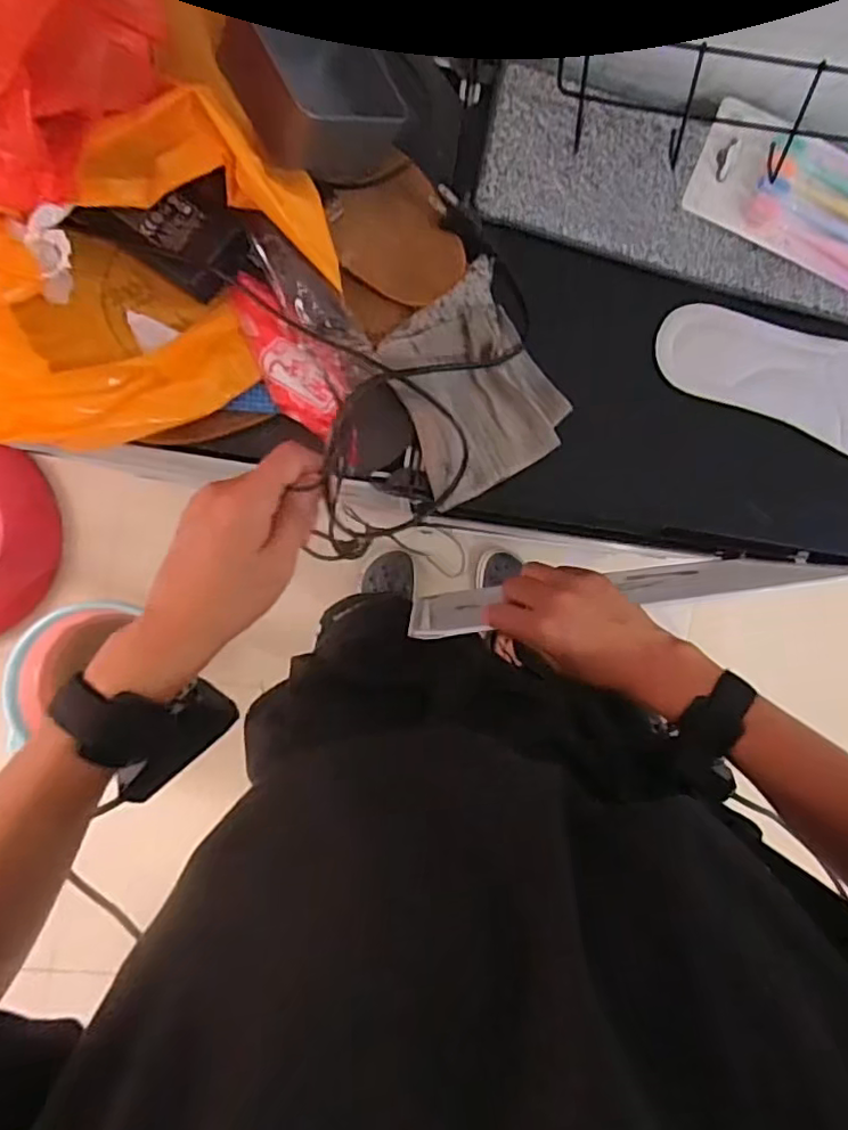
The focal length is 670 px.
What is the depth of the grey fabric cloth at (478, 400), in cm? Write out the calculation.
Edge pixels: (422, 309), (516, 475)
True span ≈ 13.1 cm
Span in the image = sqrt((516 - 422)^2 + (475 - 309)^2) = 191 px
Distance from the camera = focal length * true span / span in the image = 670 * 13.1 / 191 = 46.0 cm
